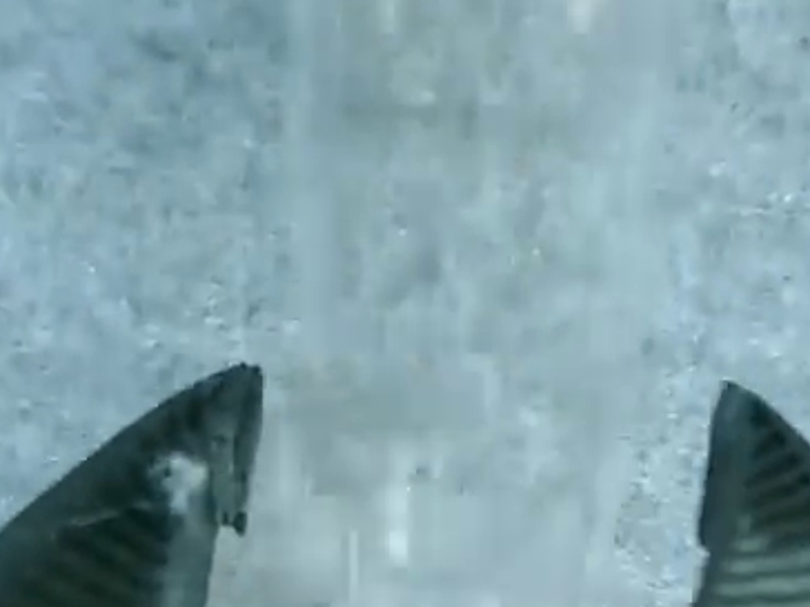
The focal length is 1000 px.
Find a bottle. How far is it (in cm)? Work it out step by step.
Position in the image: (481, 65)
Edge pixels: (290, 156), (657, 172)
Size in the image = √((657 − 290)² + (172 − 156)²) = 367 px
Real size ≈ 5.9 cm
Depth = focal length × real size / size in the image = 1000 × 5.9 / 367 = 16.1 cm
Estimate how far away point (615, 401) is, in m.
0.171
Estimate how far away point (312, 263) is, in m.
0.163
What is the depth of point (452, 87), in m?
0.156
